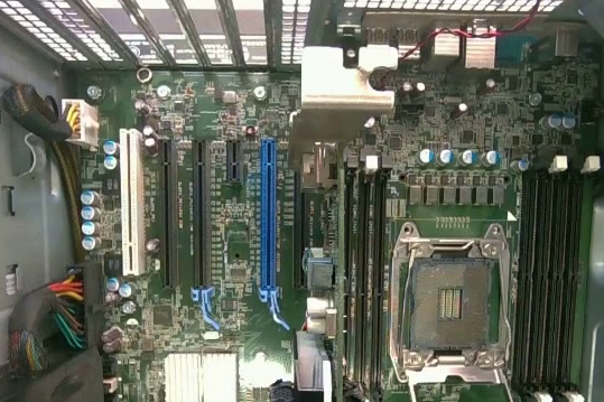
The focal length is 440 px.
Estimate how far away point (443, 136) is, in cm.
27.2
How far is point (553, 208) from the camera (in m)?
0.276
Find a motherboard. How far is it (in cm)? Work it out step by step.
Location: (204, 221)
Edge pixels: (95, 260), (585, 260)
Size in the image = 585 − 95 = 490 px
Actual size ≈ 31.1 cm
Distance = focal length × actual size ÷ size in the image = 440 × 31.1 ÷ 490 = 27.9 cm
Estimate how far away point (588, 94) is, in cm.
27.3
